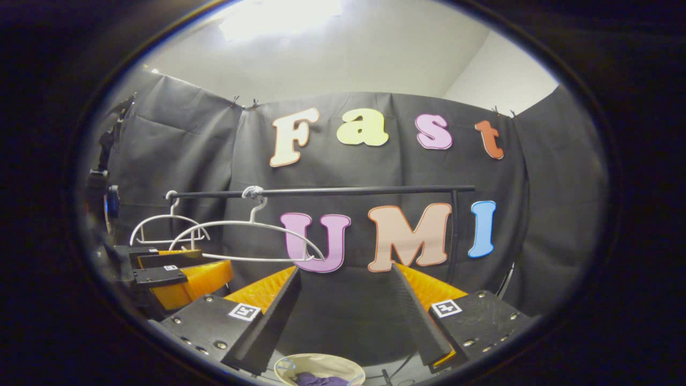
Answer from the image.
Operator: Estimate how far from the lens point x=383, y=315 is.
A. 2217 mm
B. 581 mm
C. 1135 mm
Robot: B
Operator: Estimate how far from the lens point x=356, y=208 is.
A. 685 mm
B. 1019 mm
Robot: A
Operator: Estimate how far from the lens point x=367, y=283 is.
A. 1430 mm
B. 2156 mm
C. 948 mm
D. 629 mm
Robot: D
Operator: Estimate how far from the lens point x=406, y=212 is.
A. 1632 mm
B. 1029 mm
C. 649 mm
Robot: C
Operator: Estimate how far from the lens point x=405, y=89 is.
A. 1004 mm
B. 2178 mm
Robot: A
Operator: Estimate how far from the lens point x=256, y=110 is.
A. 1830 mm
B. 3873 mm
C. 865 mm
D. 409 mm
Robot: C
